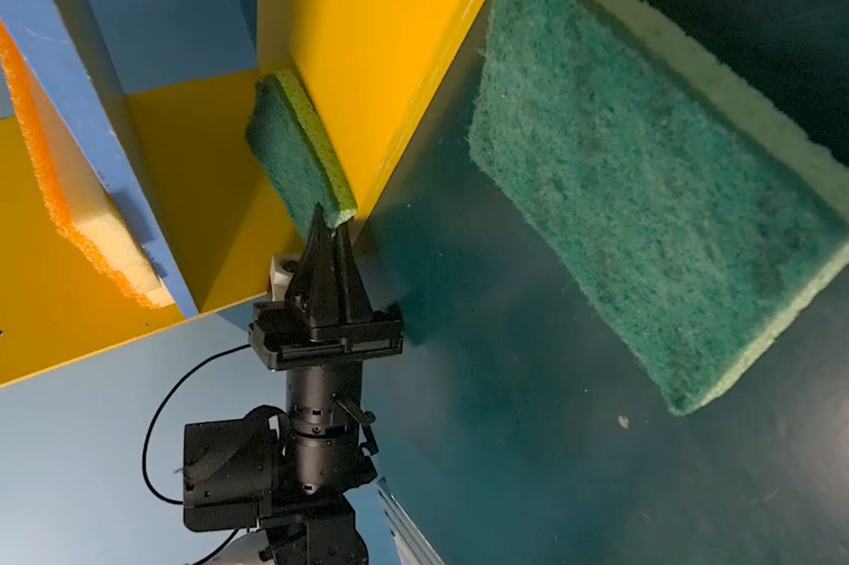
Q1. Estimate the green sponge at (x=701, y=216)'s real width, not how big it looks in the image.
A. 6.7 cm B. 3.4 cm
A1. A

